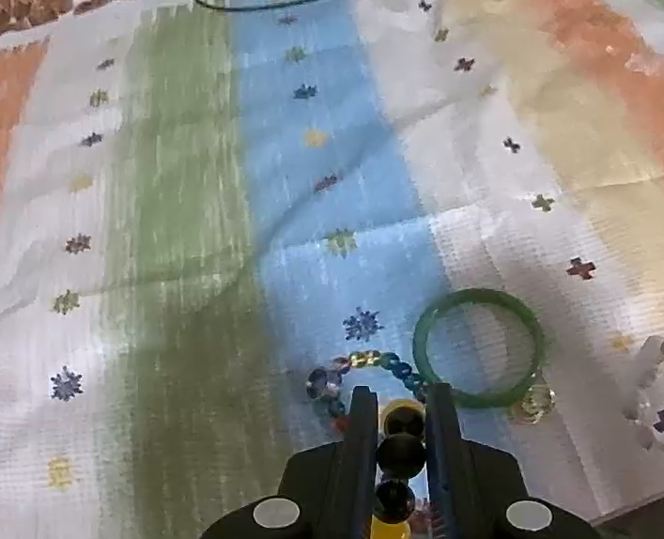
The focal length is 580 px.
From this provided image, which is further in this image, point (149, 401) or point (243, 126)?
point (243, 126)

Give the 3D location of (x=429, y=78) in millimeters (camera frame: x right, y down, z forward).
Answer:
(81, -164, 470)

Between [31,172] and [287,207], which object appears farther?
[31,172]

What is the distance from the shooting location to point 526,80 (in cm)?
45.9

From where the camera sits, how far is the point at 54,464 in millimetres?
290

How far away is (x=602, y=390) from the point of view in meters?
0.288

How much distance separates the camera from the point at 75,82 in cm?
52.1

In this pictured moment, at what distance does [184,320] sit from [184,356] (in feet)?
0.083

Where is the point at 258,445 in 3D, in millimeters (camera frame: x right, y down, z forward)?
(-40, 93, 295)

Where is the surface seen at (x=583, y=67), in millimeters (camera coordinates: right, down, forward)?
(228, -188, 473)

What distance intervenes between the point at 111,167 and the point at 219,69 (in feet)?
0.467

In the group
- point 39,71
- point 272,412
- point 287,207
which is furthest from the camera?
point 39,71

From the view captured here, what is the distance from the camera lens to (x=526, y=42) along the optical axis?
0.500 metres

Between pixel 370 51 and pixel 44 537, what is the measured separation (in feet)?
1.512

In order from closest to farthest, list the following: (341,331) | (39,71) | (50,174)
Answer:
(341,331)
(50,174)
(39,71)

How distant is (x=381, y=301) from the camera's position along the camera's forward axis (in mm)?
342

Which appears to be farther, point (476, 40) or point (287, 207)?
point (476, 40)

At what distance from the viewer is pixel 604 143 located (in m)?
0.406

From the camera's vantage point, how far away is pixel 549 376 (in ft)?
0.983

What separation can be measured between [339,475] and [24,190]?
44.2 centimetres

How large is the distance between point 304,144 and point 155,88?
0.562 feet

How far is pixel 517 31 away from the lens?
1.679 ft

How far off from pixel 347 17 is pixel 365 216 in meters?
0.270
